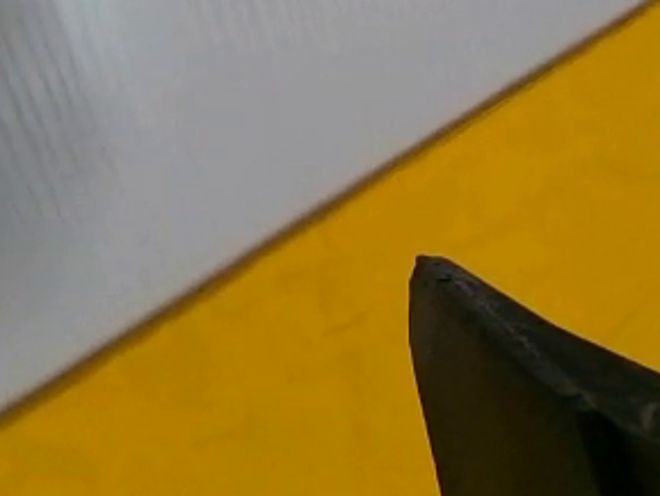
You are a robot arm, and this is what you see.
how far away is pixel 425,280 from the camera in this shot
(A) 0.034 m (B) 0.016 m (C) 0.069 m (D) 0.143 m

D

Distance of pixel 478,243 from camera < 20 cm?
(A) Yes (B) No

B

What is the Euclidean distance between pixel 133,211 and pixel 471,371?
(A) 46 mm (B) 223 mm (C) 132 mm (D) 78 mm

C

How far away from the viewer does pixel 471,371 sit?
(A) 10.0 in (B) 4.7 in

B

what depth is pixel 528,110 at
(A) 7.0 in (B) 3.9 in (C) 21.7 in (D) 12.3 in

D

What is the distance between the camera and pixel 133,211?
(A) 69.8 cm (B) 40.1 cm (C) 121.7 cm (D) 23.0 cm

D

